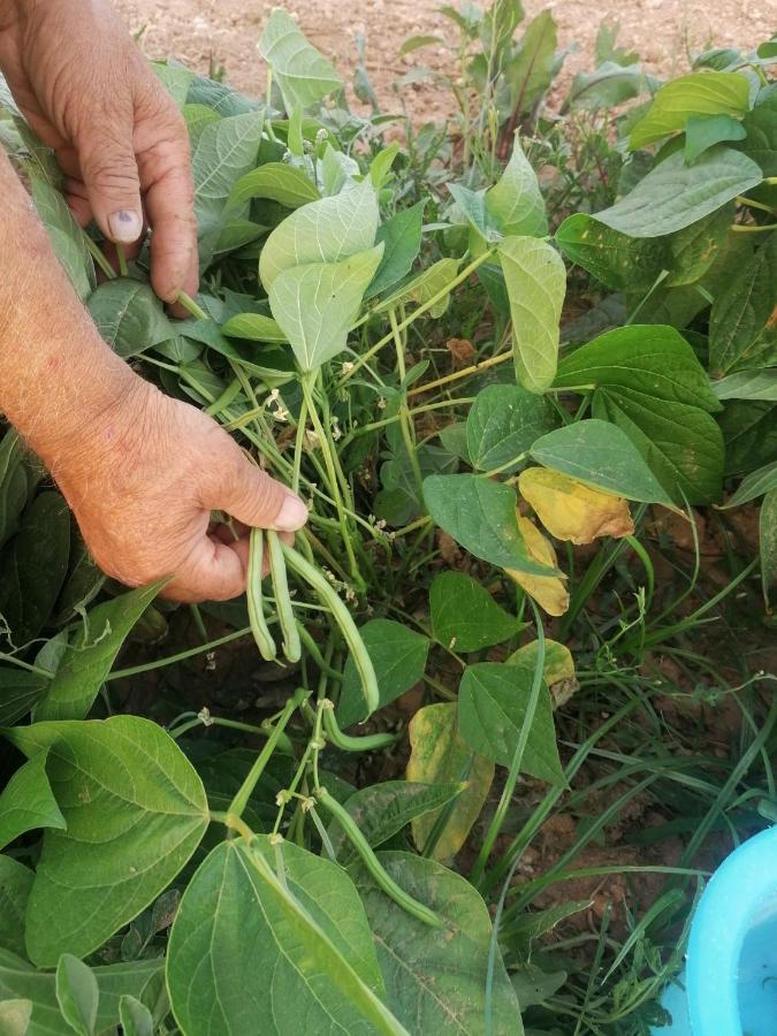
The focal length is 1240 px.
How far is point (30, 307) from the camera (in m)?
0.584
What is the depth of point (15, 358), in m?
0.592
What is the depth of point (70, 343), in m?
0.599
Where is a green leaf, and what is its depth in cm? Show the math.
Location: (655, 403)
Endpoints: (602, 336), (720, 493)
Apparent size = √((720 - 602)² + (493 - 336)²) = 196 px
Actual size ≈ 11.4 cm
Distance from the camera = focal length · actual size / apparent size = 1240 · 11.4 / 196 = 72.1 cm
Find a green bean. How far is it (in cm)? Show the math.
Location: (341, 622)
Endpoints: (283, 543), (378, 705)
Apparent size = √((378 - 283)² + (705 - 543)²) = 188 px
Actual size ≈ 9.8 cm
Distance from the camera = focal length · actual size / apparent size = 1240 · 9.8 / 188 = 64.6 cm
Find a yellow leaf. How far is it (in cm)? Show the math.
Location: (444, 767)
Endpoints: (436, 705), (452, 858)
Apparent size = √((452 - 436)² + (858 - 705)²) = 154 px
Actual size ≈ 8.9 cm
Distance from the camera = focal length · actual size / apparent size = 1240 · 8.9 / 154 = 71.7 cm
